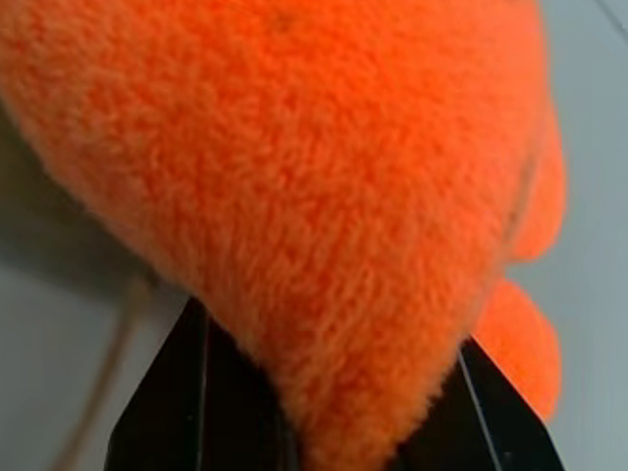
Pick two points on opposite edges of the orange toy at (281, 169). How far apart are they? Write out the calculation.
Real span ≈ 4.9 cm
Endpoints: (138, 250), (540, 24)
Apparent span = √((540 − 138)² + (250 − 24)²) = 461 px
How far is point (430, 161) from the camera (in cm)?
6.2
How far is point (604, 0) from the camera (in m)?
0.31
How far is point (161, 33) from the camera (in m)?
0.07
